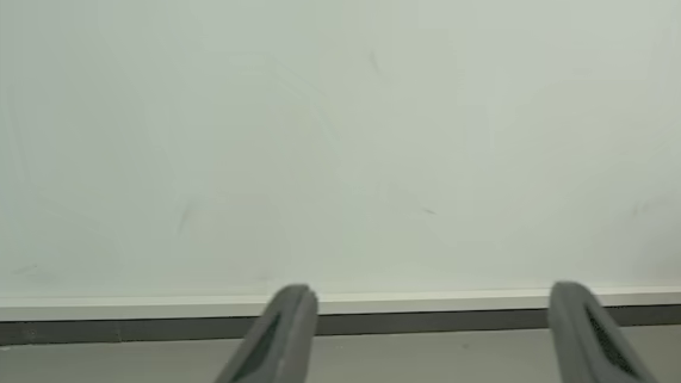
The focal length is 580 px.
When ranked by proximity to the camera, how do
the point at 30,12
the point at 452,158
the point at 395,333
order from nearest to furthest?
1. the point at 30,12
2. the point at 452,158
3. the point at 395,333

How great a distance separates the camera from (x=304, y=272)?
0.75m

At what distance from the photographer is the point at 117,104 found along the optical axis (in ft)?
2.08

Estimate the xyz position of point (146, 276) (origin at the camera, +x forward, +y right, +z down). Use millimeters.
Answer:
(744, -236, 106)

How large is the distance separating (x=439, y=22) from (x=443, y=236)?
0.863ft

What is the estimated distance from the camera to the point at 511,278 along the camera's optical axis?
76.5 centimetres

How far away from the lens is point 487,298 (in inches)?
30.14

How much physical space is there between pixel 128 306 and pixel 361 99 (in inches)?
15.46

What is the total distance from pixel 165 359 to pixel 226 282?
0.13 meters

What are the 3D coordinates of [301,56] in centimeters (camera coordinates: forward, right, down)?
(61.3, -3.7, -13.4)

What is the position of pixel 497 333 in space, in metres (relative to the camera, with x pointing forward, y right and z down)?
(0.802, 0.226, 0.204)

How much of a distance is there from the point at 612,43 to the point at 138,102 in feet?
1.64

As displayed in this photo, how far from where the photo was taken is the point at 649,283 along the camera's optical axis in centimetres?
77.8

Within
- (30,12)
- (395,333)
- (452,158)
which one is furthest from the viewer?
(395,333)

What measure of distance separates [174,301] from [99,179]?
7.04 inches

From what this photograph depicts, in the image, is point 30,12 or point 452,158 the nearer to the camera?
point 30,12

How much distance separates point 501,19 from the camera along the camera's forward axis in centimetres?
59.6

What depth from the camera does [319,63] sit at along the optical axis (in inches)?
24.30

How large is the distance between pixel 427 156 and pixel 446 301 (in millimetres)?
213

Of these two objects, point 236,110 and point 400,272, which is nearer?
point 236,110

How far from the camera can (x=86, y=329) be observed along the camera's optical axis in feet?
2.53

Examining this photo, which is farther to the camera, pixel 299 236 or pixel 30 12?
pixel 299 236

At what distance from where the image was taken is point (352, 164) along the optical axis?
675 millimetres
